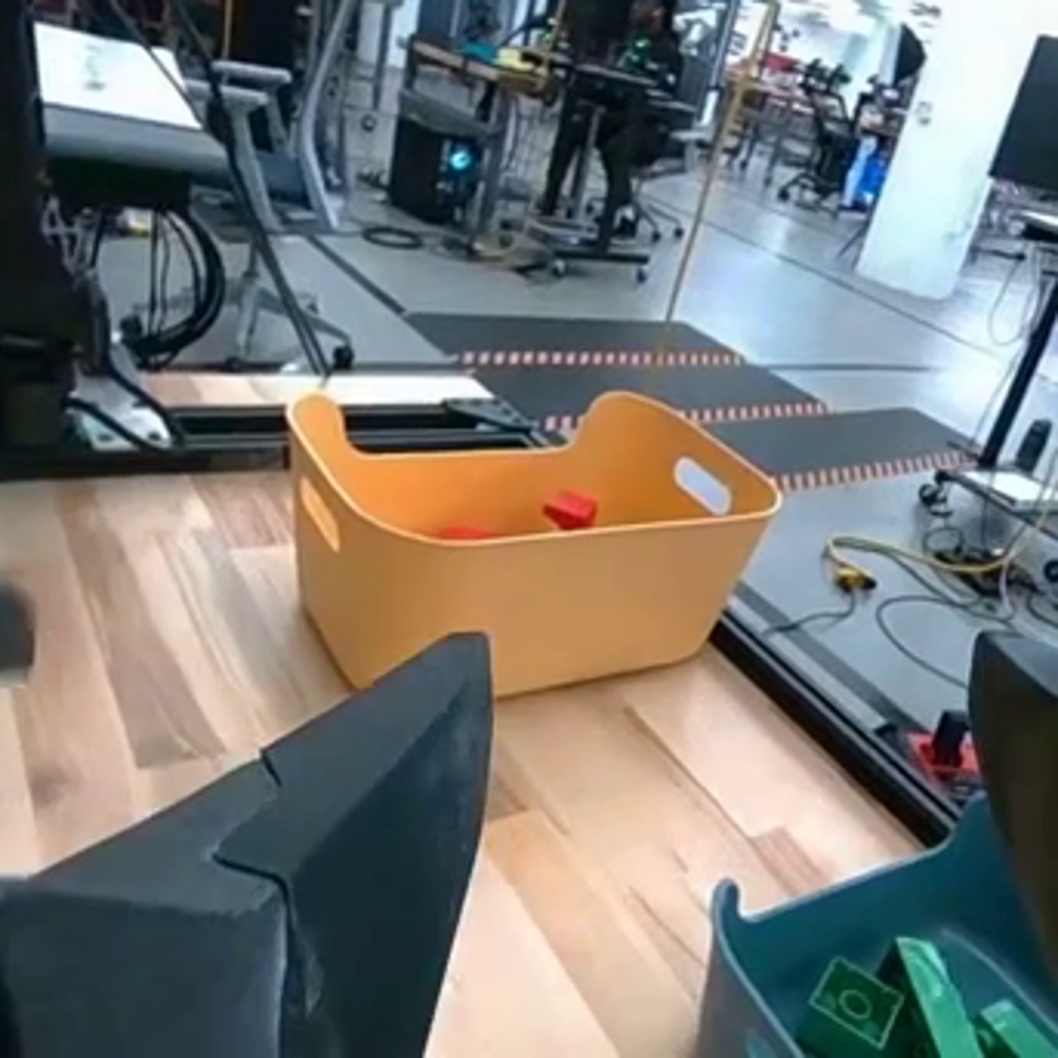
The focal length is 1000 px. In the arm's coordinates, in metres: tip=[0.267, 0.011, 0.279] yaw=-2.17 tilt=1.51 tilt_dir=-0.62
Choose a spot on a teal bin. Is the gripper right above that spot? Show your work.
Teal bin: at (939, 899)
Where the gripper would land: below the picture
Error right in the picture ~ 0.187 m
Error up in the picture ~ 0.254 m
Picture right, in the arm's axes = (cos(yaw), sin(yaw)) = (cos(-2.17), sin(-2.17)) = (-0.564, -0.826)
Picture up, in the arm's axes = (-sin(yaw), cos(yaw)) = (0.826, -0.564)
Move = error right * picture right + error up * picture up = 0.187 * (-0.564, -0.826) + 0.254 * (0.826, -0.564) = (0.104, -0.298) m
New position = tip + move = (0.267, 0.011) + (0.104, -0.298) = (0.371, -0.287) m
Length of the move = sqrt(0.104**2 + (-0.298)**2) = 0.316 m
Lined up (within 0.02 m)? 0.316 >= 0.02, so no
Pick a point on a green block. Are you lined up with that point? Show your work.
Green block: at (855, 1007)
Where the gripper would land: below the picture
Error right in the picture ~ 0.136 m
Error up in the picture ~ 0.192 m
Picture right, in the arm's axes = (cos(yaw), sin(yaw)) = (cos(-2.17), sin(-2.17)) = (-0.564, -0.826)
Picture up, in the arm's axes = (-sin(yaw), cos(yaw)) = (0.826, -0.564)
Move = error right * picture right + error up * picture up = 0.136 * (-0.564, -0.826) + 0.192 * (0.826, -0.564) = (0.082, -0.221) m
New position = tip + move = (0.267, 0.011) + (0.082, -0.221) = (0.349, -0.210) m
Length of the move = sqrt(0.082**2 + (-0.221)**2) = 0.236 m
Lined up (within 0.02 m)? 0.236 >= 0.02, so no
